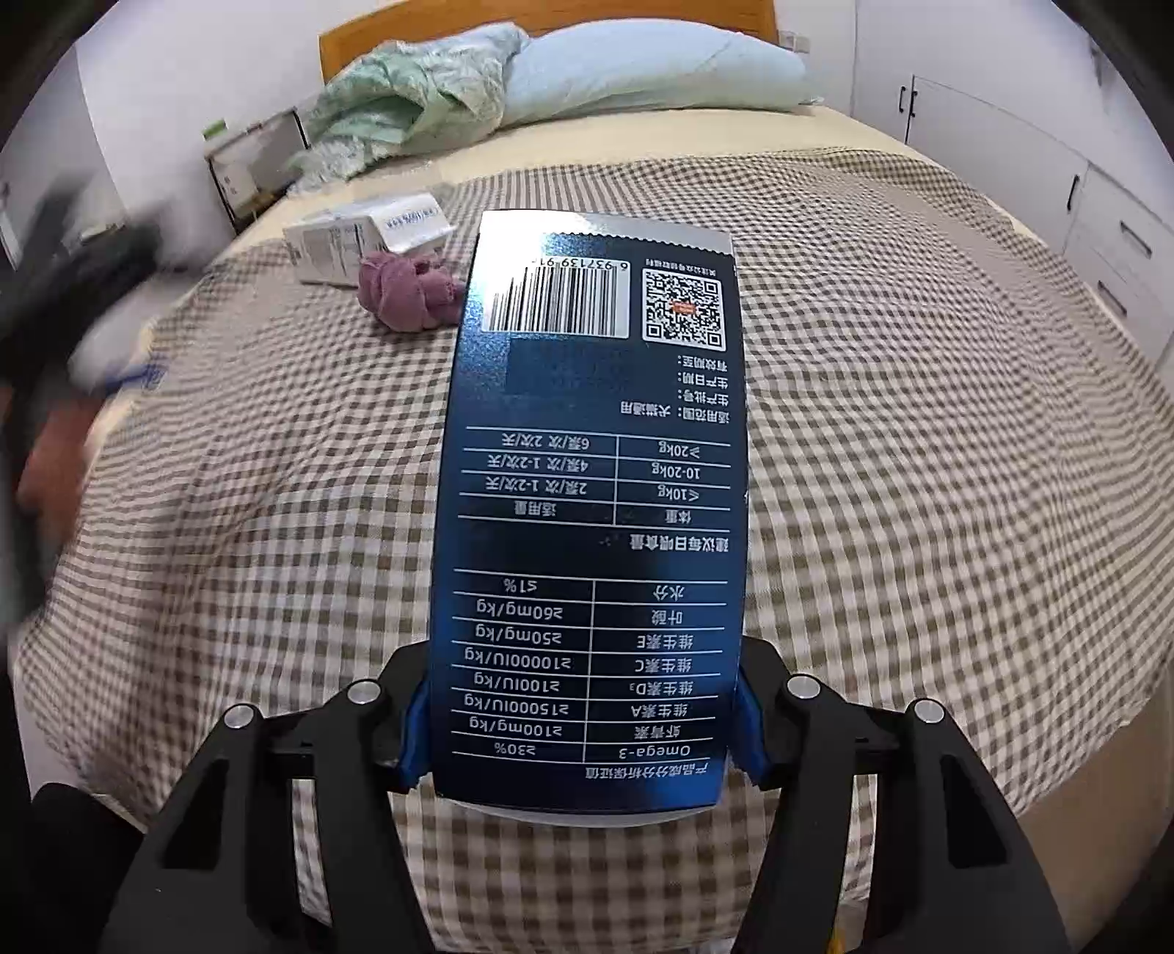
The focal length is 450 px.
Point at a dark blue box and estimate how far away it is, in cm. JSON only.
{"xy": [595, 507], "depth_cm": 8.8}
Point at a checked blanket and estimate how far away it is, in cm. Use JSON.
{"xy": [918, 441], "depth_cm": 20.1}
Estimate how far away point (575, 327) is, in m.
0.093
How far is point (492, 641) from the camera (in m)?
0.084
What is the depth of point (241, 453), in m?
0.239
